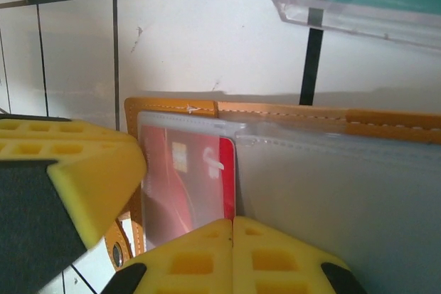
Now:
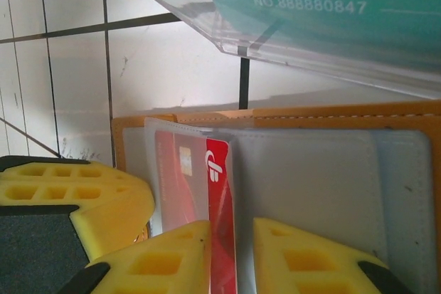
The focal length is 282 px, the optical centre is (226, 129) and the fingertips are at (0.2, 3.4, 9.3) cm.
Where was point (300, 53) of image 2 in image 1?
[410, 16]
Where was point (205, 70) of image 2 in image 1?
[253, 45]
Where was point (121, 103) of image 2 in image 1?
[131, 83]
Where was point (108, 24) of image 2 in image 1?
out of view
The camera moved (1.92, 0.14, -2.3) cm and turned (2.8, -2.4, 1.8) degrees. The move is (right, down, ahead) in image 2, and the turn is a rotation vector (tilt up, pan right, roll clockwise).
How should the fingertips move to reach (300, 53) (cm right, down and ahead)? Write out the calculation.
Match in image 1: (410, 16)
Lens distortion: small
Without the rotation = (410, 16) rotated by (-2.8, 2.4, -1.8) degrees = (420, 23)
Shift in x = 420 - 300 = 120 px
Pixels from centre = 420 - 226 = 194 px
Depth = (focal length × move right - pixels from centre × move ahead) / shift = (282 × 1.92 - 194 × (-2.3)) / 120 = (541.44 - (-446.2)) / 120 = 987.64 / 120 = 8.2 cm
Right of the camera = (x - centre x) × depth / focal length = (300 - 226) × 8.2 / 282 = 2.2 cm
Down from the camera = (y - centre y) × depth / focal length = (53 - 129) × 8.2 / 282 = -2.2 cm
Offset = (right, down, depth) - fingertips = (2.2, -2.2, 8.2) - (0.2, 3.4, 9.3) = (2.0, -5.6, -1.1) cm
Between the fingers? no
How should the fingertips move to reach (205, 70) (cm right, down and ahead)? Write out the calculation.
Match in image 1: (253, 45)
Lens distortion: small
Without the rotation = (253, 45) rotated by (-2.8, 2.4, -1.8) degrees = (262, 58)
Shift in x = 262 - 205 = 57 px
Pixels from centre = 262 - 226 = 36 px
Depth = (focal length × move right - pixels from centre × move ahead) / shift = (282 × 1.92 - 36 × (-2.3)) / 57 = (541.44 - (-82.8)) / 57 = 624.24 / 57 = 11.0 cm
Right of the camera = (x - centre x) × depth / focal length = (205 - 226) × 11.0 / 282 = -0.8 cm
Down from the camera = (y - centre y) × depth / focal length = (70 - 129) × 11.0 / 282 = -2.3 cm
Offset = (right, down, depth) - fingertips = (-0.8, -2.3, 11.0) - (0.2, 3.4, 9.3) = (-1.0, -5.7, 1.7) cm
Between the fingers? no
